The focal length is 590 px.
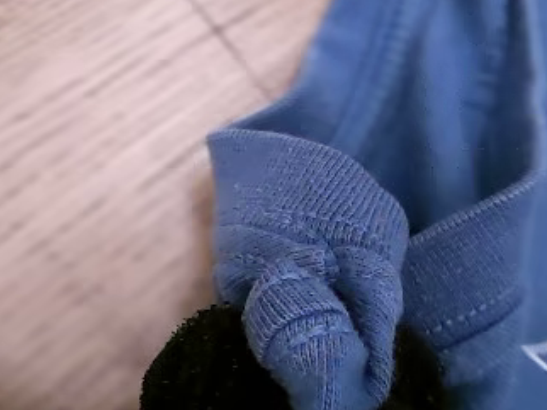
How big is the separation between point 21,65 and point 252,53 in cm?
4.5

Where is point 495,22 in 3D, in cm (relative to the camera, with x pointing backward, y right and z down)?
(-11.5, 4.5, -3.7)

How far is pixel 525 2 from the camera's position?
0.115 m

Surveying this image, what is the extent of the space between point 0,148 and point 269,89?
2.06 inches

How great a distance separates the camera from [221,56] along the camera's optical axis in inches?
4.79

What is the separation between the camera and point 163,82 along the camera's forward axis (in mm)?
118

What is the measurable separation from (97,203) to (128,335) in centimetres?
2.5

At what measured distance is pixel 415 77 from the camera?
113 mm

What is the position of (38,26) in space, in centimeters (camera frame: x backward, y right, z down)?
(-11.6, -4.7, -3.6)

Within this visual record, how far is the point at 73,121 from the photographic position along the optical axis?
4.49 inches

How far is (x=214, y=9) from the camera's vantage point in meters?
0.123

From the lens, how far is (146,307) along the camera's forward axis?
110mm

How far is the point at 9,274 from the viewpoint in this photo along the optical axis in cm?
10.7

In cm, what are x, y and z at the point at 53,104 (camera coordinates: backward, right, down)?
(-11.4, -4.2, -1.9)

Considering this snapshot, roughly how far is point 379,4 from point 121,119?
0.190 ft

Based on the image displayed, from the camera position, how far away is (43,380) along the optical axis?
0.105 m

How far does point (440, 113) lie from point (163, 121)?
0.054 meters
